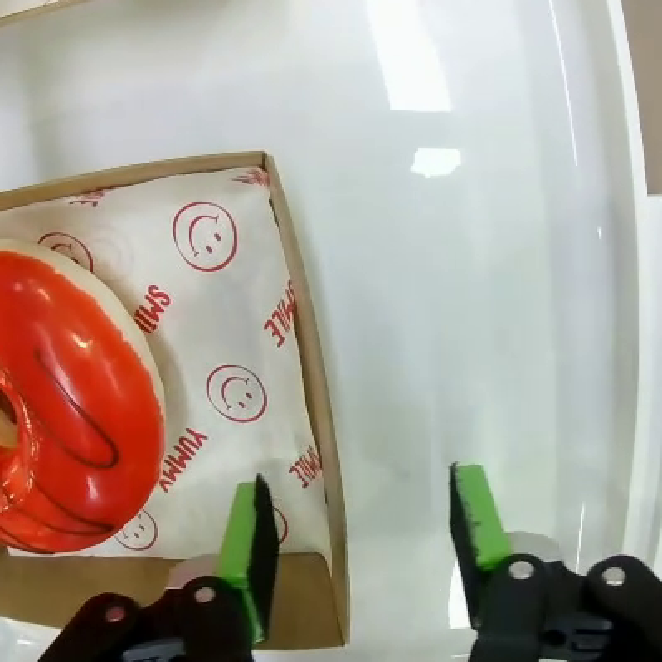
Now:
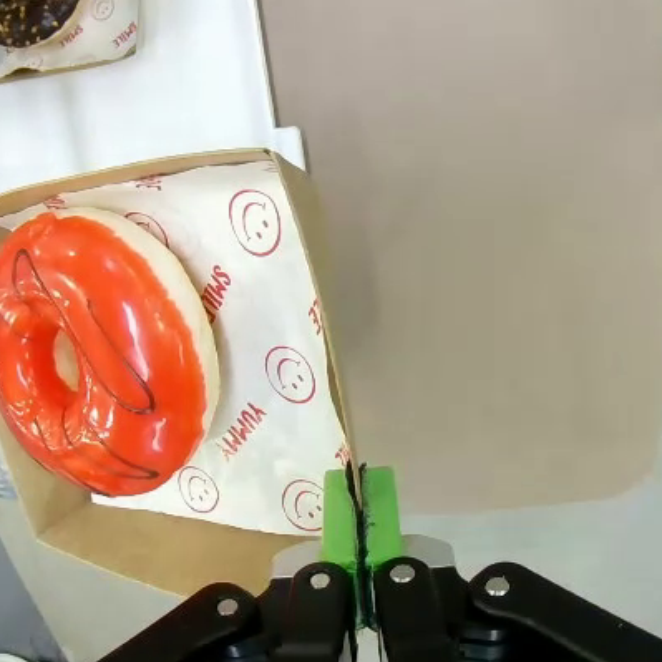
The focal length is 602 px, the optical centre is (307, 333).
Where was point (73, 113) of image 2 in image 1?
[55, 138]
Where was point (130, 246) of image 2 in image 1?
moved
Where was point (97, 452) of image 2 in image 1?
moved
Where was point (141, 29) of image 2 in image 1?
out of view
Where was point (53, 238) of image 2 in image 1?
moved
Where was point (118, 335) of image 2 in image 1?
moved
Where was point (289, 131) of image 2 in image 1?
out of view
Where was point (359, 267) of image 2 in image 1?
out of view
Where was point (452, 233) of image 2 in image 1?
out of view
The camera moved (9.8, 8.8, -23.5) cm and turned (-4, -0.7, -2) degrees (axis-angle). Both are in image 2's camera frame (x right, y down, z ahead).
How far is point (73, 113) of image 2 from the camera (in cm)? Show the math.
Match in image 1: (55, 138)
Lens distortion: too large to triangulate
Estimated depth ≈ 37.8 cm
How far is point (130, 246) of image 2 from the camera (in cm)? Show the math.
Match in image 1: it moved, so can't triangulate
Estimated depth ≈ 14.8 cm
